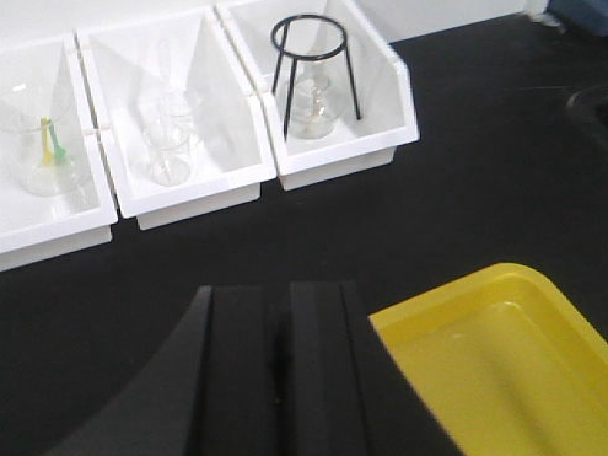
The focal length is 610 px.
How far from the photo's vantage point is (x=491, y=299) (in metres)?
0.57

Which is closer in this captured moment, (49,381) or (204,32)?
(49,381)

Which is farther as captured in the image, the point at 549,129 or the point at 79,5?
the point at 549,129

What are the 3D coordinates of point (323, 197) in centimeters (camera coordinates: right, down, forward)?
(2.2, -3.3, 65.6)

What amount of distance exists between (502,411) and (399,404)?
0.47 metres

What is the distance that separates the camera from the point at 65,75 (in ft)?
2.06

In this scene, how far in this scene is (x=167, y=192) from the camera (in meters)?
0.57

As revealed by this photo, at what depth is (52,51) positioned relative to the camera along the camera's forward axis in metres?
0.64

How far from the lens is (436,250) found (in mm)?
614

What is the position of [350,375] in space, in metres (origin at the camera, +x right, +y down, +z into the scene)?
(0.007, 0.023, 0.099)

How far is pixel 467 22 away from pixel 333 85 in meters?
0.30

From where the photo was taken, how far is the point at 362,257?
607 mm

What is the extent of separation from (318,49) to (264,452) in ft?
2.06

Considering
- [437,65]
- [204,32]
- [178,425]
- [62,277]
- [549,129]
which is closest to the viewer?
[178,425]

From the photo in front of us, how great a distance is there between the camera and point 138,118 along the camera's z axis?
2.348ft

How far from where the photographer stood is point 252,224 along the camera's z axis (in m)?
0.63

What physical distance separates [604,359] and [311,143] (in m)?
0.36

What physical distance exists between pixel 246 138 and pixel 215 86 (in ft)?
0.35

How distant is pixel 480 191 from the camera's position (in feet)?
2.19

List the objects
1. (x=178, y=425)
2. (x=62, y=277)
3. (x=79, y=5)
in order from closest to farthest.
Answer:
(x=178, y=425)
(x=62, y=277)
(x=79, y=5)

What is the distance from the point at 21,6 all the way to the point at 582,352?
2.056 feet

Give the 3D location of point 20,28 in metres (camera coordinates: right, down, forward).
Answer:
(-0.304, -0.213, 0.624)

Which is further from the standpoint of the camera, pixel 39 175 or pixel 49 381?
pixel 39 175
